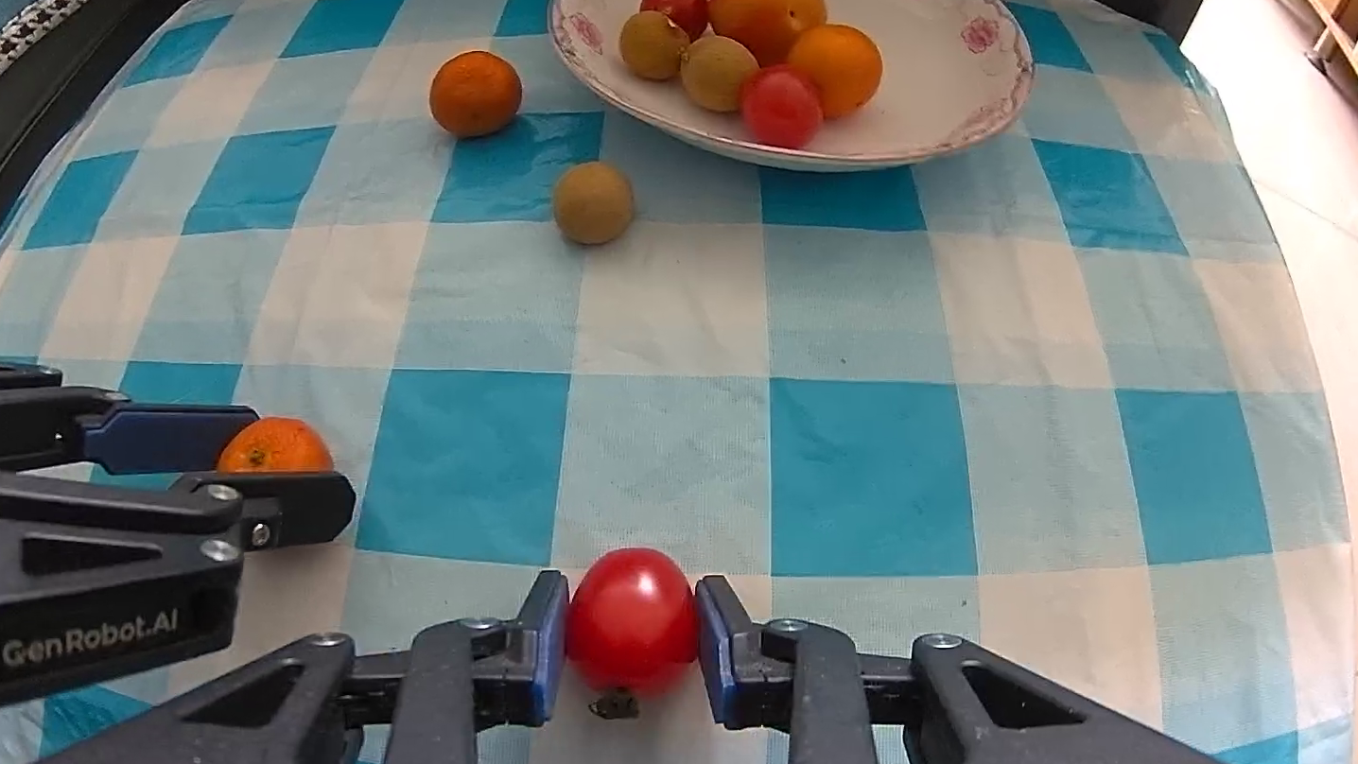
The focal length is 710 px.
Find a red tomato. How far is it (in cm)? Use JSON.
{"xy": [634, 630], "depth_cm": 12.9}
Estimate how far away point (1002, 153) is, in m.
0.225
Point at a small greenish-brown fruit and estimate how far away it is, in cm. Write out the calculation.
Pixel: (592, 195)
Edge pixels: (552, 203), (633, 203)
Size in the image = 633 − 552 = 81 px
Real size ≈ 2.4 cm
Depth = focal length × real size / size in the image = 710 × 2.4 / 81 = 21.0 cm
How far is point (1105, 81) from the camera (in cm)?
24.1
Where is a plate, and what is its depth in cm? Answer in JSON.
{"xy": [960, 71], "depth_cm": 22.8}
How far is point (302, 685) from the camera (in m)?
0.075
